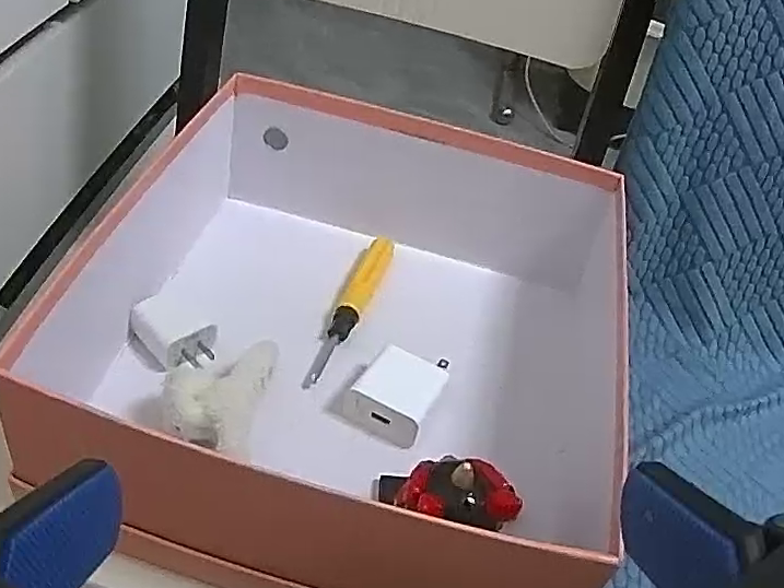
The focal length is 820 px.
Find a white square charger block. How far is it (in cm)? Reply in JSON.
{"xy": [393, 399], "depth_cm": 50.9}
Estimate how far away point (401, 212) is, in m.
0.65
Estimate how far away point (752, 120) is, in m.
0.56
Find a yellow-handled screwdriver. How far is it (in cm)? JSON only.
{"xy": [351, 306], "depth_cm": 58.4}
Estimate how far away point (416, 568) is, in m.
0.36
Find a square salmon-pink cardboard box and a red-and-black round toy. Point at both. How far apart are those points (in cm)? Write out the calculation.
Square salmon-pink cardboard box: at (311, 525), depth ≈ 36.0 cm
Red-and-black round toy: at (460, 492), depth ≈ 39.6 cm
Offset in the image plane ≈ 7.2 cm
Depth offset = 39.6 − 36.0 = 3.6 cm
Straight-line distance = √(offset in the image plane² + depth offset²) = √(7.2² + 3.6²) = 8.0 cm
